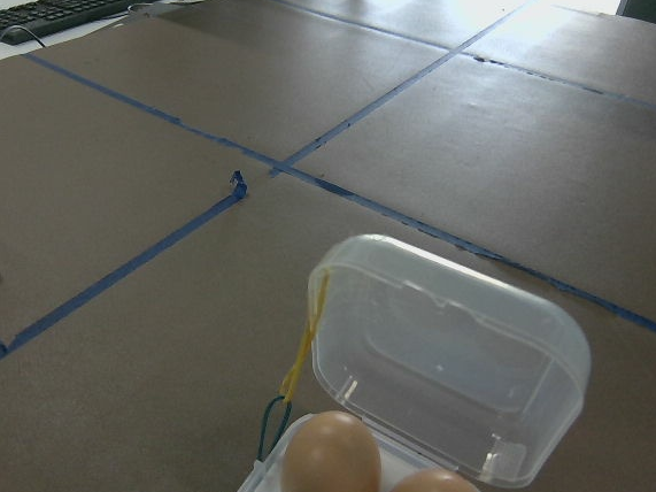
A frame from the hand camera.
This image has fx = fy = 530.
distant one of point (576, 197), point (190, 460):
point (576, 197)
point (632, 193) vs point (362, 250) nearer:
point (362, 250)
point (519, 113)/point (558, 186) closer to camera:
point (558, 186)
